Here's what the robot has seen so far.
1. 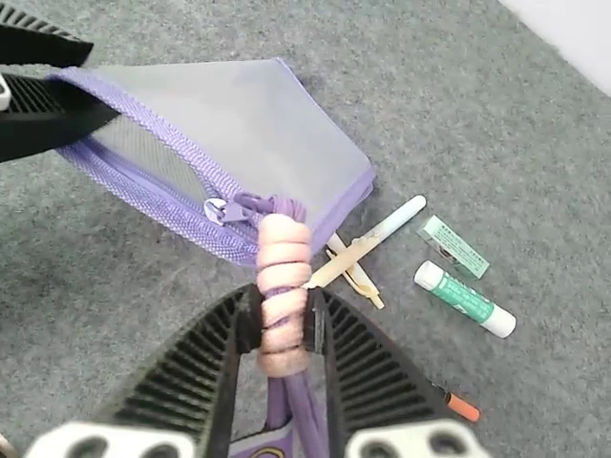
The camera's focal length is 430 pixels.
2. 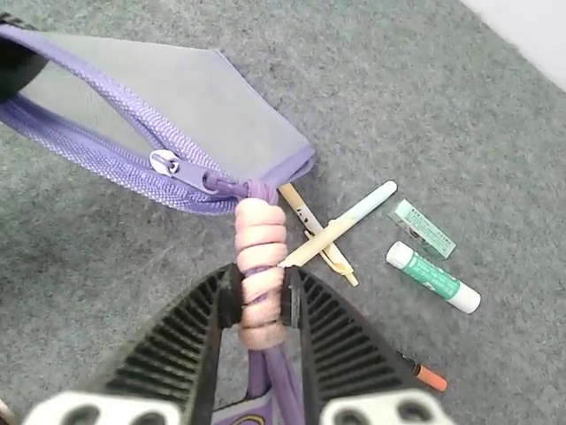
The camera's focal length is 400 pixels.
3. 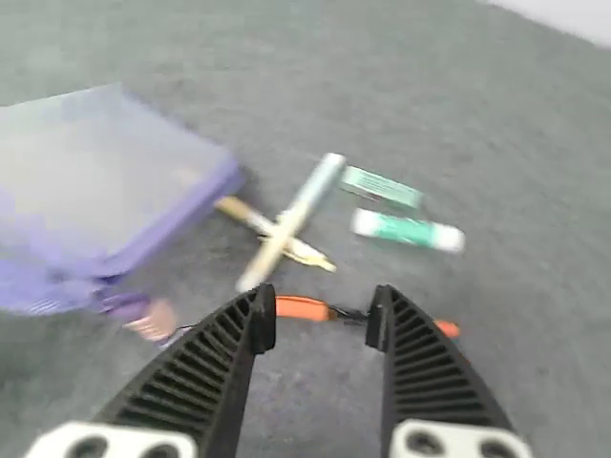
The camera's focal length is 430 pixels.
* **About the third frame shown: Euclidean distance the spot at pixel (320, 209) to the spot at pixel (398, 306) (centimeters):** 23.0
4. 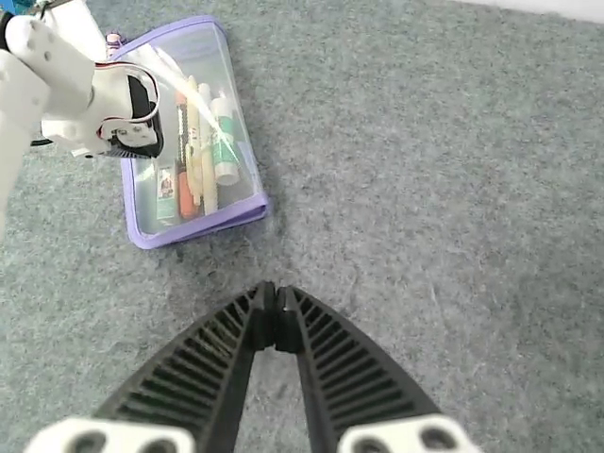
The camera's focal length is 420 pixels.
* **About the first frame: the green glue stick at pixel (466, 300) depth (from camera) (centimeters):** 32.3
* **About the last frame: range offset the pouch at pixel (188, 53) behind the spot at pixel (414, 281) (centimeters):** 11.2
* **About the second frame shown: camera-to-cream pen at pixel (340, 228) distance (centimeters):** 32.3
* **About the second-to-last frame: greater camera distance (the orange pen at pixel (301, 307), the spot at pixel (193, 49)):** spot at pixel (193, 49)
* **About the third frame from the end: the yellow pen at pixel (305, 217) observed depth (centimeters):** 32.8
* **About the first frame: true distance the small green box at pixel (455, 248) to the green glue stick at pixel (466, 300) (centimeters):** 4.1
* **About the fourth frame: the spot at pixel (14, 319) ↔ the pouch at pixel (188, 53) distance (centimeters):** 29.0
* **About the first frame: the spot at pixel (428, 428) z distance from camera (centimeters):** 7.6
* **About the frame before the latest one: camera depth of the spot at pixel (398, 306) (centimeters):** 12.0
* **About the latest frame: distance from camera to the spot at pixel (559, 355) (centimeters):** 28.7
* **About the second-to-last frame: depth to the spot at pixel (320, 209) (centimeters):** 34.6
